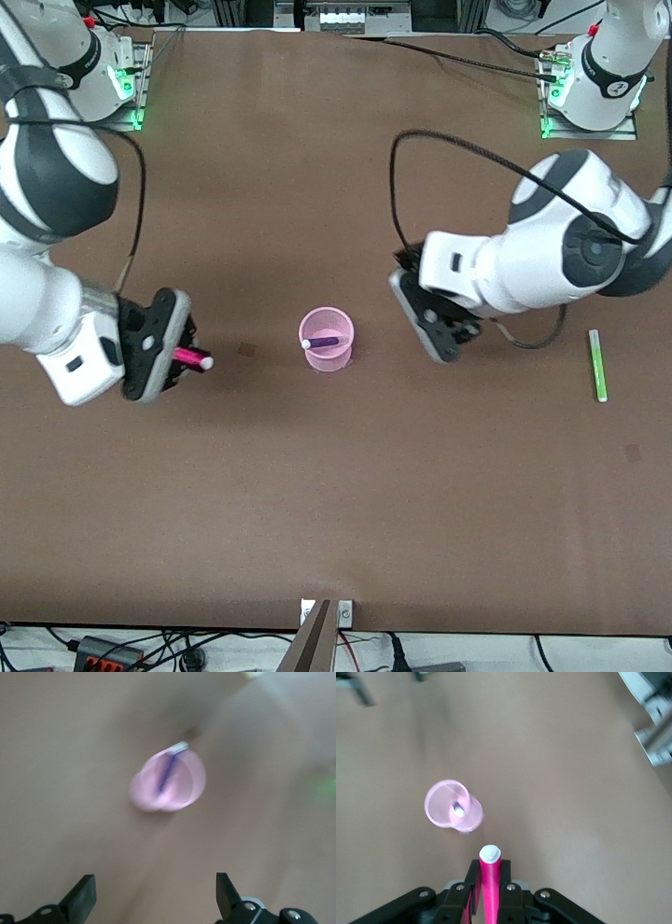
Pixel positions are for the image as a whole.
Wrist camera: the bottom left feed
Q: What's the camera depth reading for the holder at pixel (180, 785)?
[A] 40.4 cm
[B] 86.2 cm
A: [A] 40.4 cm
Q: How wide is the holder at pixel (180, 785) from the gripper's point of view?
[A] 4.2 cm
[B] 19.5 cm
[C] 7.0 cm
[D] 11.7 cm
A: [D] 11.7 cm
